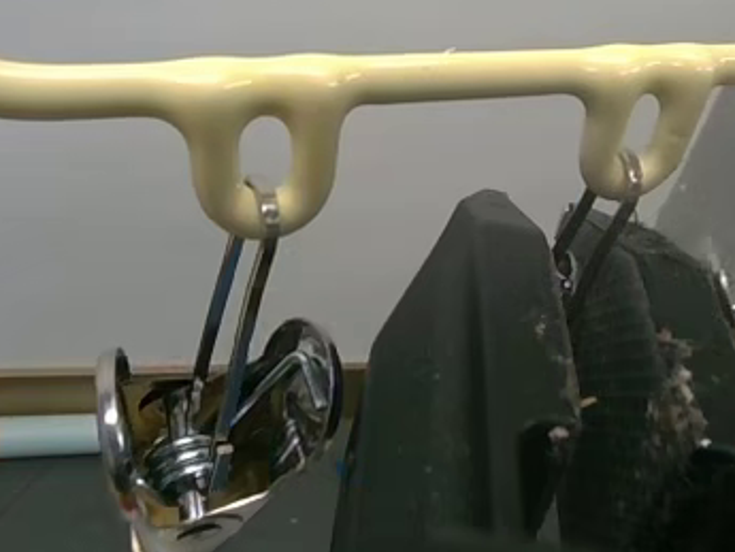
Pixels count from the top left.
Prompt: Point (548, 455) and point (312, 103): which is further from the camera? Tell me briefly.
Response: Comparing point (312, 103) and point (548, 455), the more distant object is point (312, 103).

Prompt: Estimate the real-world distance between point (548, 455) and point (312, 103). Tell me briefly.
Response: As the crow flies, point (548, 455) to point (312, 103) is 1.8 in.

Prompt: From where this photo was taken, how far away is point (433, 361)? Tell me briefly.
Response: From the viewpoint of this photo, point (433, 361) is 2.7 in away.

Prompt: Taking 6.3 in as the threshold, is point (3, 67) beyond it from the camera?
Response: Nope

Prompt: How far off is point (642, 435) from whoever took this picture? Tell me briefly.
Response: The estimated depth of point (642, 435) from the camera is 2.6 in.

